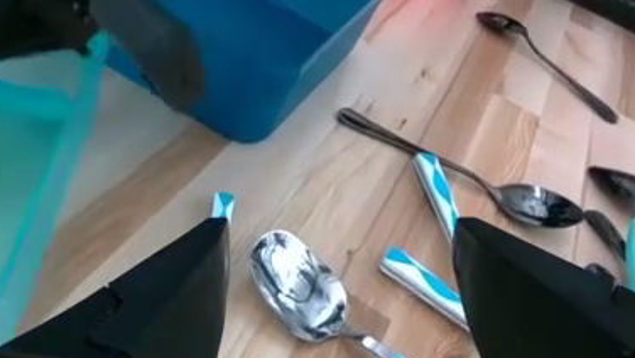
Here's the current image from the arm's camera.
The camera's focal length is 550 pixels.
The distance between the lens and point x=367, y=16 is 38.4 centimeters.
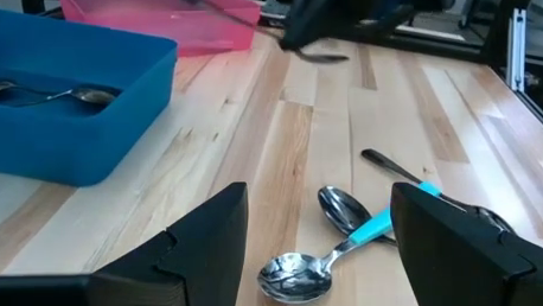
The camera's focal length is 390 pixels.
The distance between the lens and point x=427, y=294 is 8.5 centimeters.
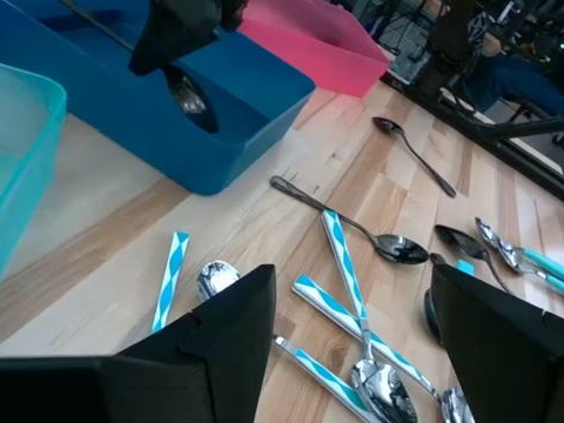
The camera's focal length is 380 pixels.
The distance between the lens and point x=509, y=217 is 53.5 centimeters.
